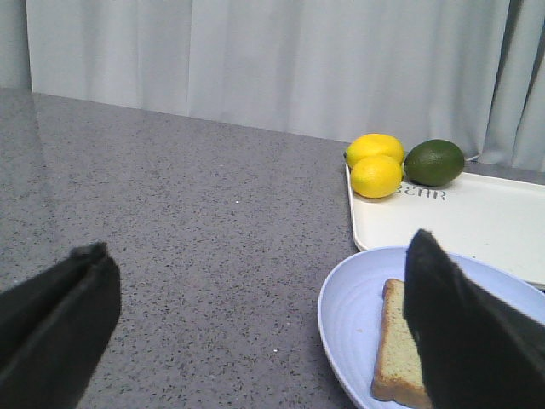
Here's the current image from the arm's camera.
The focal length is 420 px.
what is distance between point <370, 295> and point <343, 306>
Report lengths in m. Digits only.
0.036
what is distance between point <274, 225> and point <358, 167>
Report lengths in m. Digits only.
0.151
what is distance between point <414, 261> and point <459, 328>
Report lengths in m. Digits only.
0.021
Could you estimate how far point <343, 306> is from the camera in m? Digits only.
0.351
